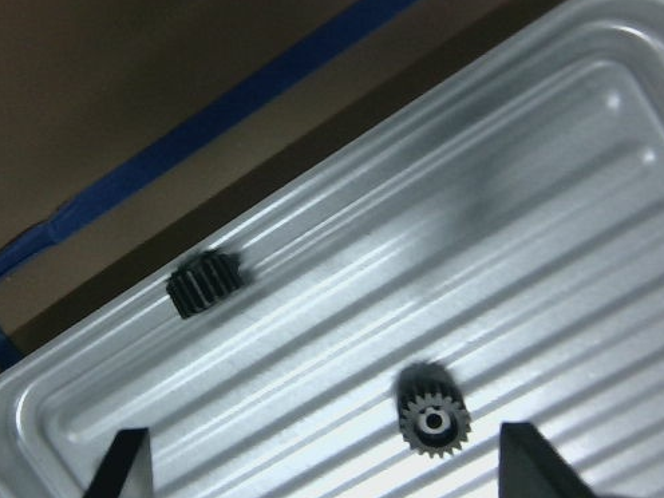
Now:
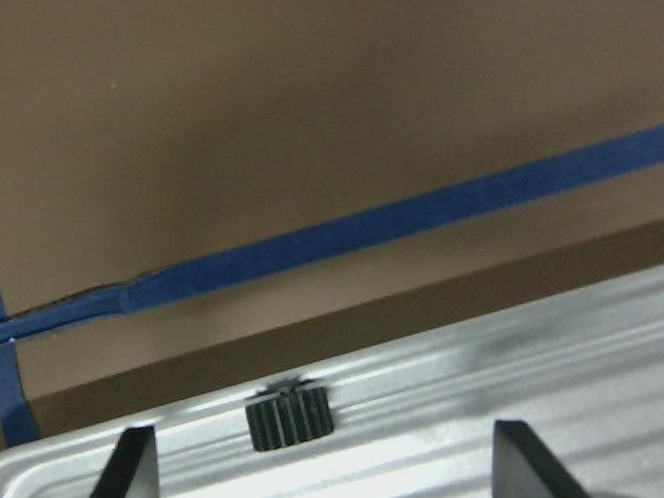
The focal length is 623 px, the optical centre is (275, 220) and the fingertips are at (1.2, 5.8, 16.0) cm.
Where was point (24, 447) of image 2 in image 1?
[12, 370]
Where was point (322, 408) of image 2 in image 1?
[230, 268]
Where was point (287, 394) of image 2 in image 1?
[198, 266]
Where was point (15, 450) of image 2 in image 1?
[5, 374]
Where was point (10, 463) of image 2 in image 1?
[7, 385]
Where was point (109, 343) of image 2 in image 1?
[53, 270]
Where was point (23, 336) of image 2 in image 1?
out of view
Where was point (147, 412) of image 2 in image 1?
[95, 314]
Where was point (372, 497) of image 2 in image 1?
[300, 328]
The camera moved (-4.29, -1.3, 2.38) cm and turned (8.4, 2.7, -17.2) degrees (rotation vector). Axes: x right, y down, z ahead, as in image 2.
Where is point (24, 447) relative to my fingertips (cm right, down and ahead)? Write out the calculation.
Same point in image 1: (12, 370)
Lens distortion: small
Corrected for the turn = (12, 370) rotated by (-8.4, -2.7, 17.2) degrees = (-83, 378)
Shift in x = -83 − 24 = -107 px
Pixels from centre = -83 − 275 = -358 px
Depth = (focal length × move right − pixels from centre × move ahead) ÷ shift = (623 × (-4.29) − (-358) × 2.38) ÷ (-107) = (-2672.67 − (-852.04)) ÷ (-107) = -1820.63 ÷ (-107) = 17.0 cm
Right of the camera = (x − centre x) × depth ÷ focal length = (24 − 275) × 17.0 ÷ 623 = -6.8 cm
Down from the camera = (y − centre y) × depth ÷ focal length = (447 − 220) × 17.0 ÷ 623 = 6.2 cm
From the fingertips = (right, down, depth) − fingertips = (-6.8, 6.2, 17.0) − (1.2, 5.8, 16.0) = (-8.0, 0.4, 1.0) cm
Between the fingers? no
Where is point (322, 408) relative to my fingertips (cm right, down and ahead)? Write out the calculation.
Same point in image 1: (230, 268)
Lens distortion: small
Corrected for the turn = (230, 268) rotated by (-8.4, -2.7, 17.2) degrees = (173, 340)
Shift in x = 173 − 322 = -149 px
Pixels from centre = 173 − 275 = -102 px
Depth = (focal length × move right − pixels from centre × move ahead) ÷ shift = (623 × (-4.29) − (-102) × 2.38) ÷ (-149) = (-2672.67 − (-242.76)) ÷ (-149) = -2429.91 ÷ (-149) = 16.3 cm
Right of the camera = (x − centre x) × depth ÷ focal length = (322 − 275) × 16.3 ÷ 623 = 1.2 cm
Down from the camera = (y − centre y) × depth ÷ focal length = (408 − 220) × 16.3 ÷ 623 = 4.9 cm
From the fingertips = (right, down, depth) − fingertips = (1.2, 4.9, 16.3) − (1.2, 5.8, 16.0) = (0.0, -0.9, 0.3) cm
Between the fingers? yes
